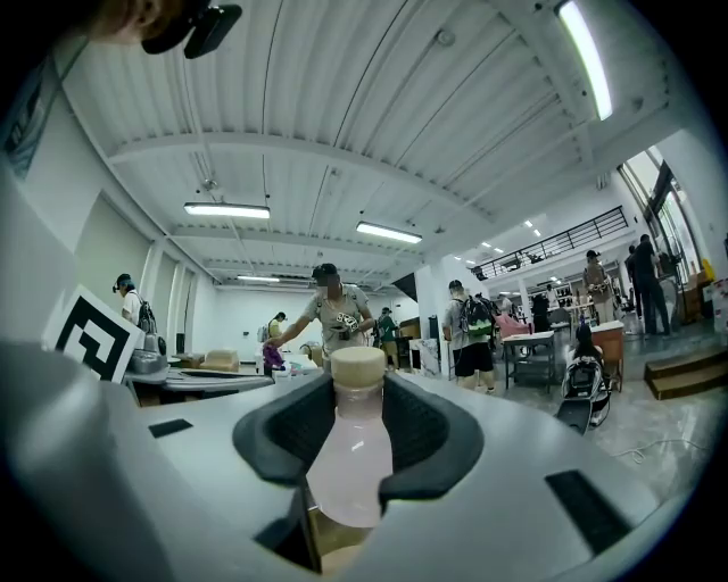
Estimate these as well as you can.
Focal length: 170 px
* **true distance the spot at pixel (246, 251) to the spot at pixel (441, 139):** 407 cm
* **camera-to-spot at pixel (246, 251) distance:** 342 cm
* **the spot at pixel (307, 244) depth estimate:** 309 cm
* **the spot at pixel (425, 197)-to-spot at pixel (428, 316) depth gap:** 188 cm
